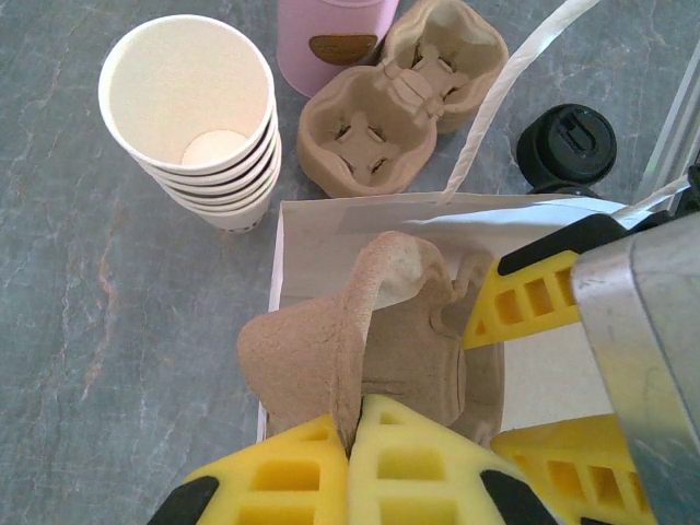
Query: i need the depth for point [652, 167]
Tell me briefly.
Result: The distance from the camera to point [652, 167] is 48.3 cm.
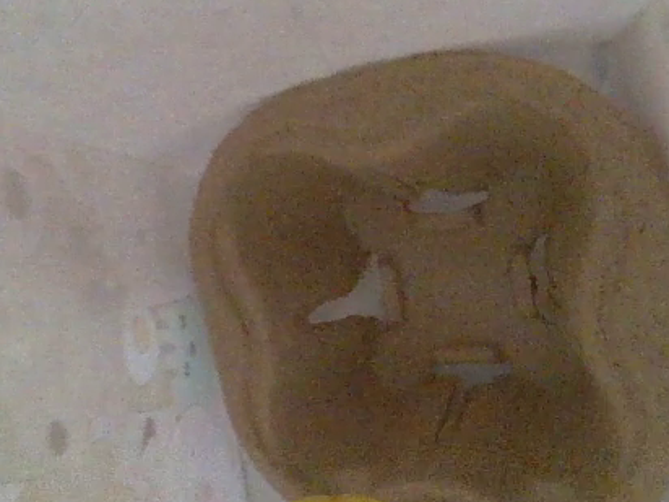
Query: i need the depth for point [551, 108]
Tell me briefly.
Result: The distance from the camera to point [551, 108] is 12.1 cm.
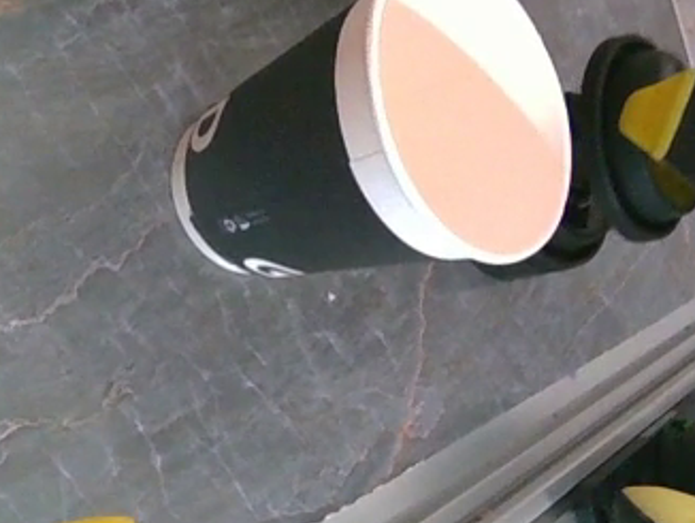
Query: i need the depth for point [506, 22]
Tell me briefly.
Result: The distance from the camera to point [506, 22] is 23.9 cm.
